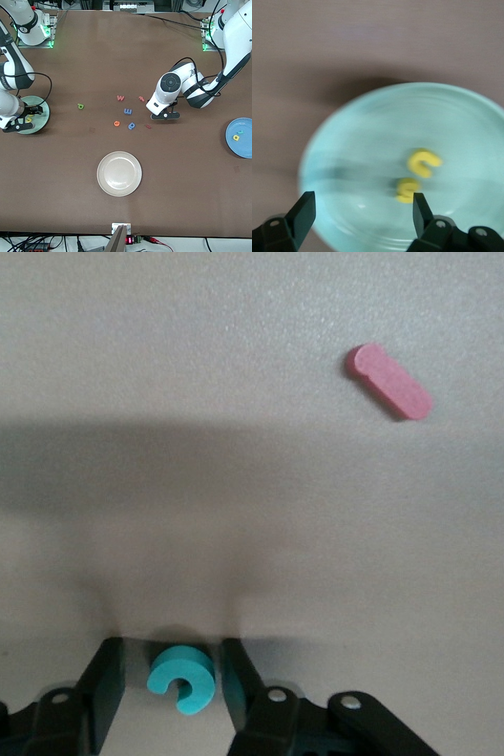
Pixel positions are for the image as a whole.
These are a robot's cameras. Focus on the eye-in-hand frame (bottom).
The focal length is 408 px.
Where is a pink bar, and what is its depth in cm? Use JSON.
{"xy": [391, 381], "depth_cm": 11.9}
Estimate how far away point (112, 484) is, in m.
0.135
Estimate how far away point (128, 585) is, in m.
0.146
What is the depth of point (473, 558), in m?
0.140
